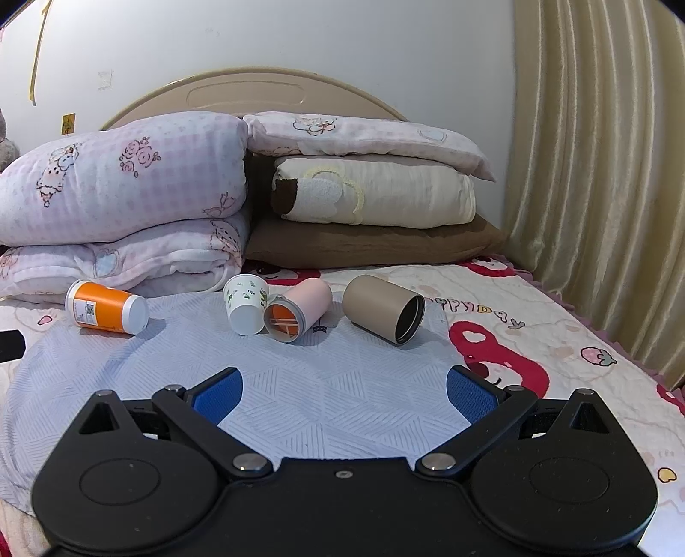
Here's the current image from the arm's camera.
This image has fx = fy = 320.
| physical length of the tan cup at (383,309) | 12.0cm |
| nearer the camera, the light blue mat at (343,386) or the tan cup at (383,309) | The light blue mat |
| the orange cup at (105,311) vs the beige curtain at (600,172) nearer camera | The orange cup |
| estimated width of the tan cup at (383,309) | 7.7cm |
